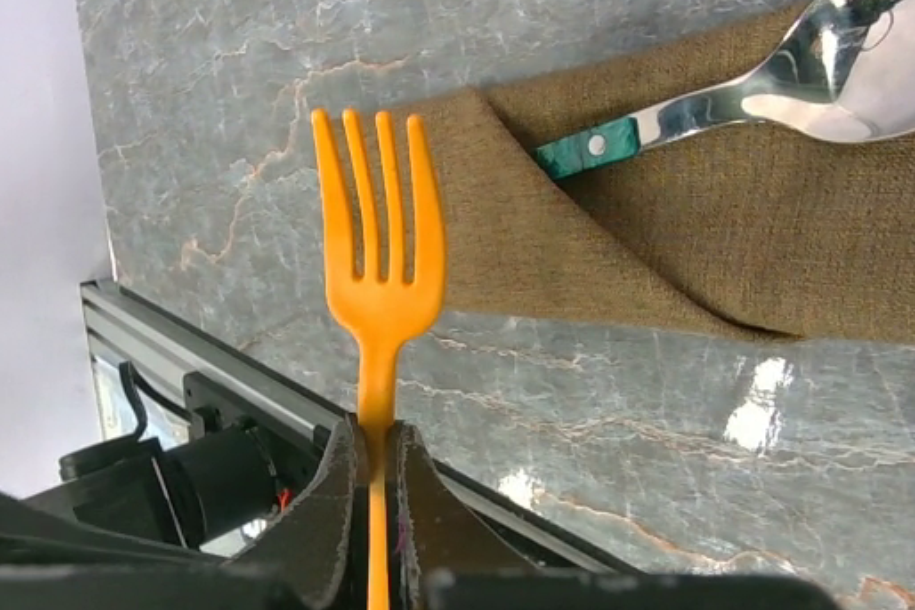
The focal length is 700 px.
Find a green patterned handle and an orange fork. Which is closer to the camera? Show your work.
Green patterned handle: pixel (611, 143), depth ≈ 21.4 cm
Orange fork: pixel (385, 308), depth ≈ 13.4 cm
Depths: 13.4 < 21.4
Closer to the camera: orange fork
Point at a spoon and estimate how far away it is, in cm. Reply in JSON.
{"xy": [867, 68], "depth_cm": 15.8}
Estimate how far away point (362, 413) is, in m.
0.14
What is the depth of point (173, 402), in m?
0.57
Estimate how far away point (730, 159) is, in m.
0.20
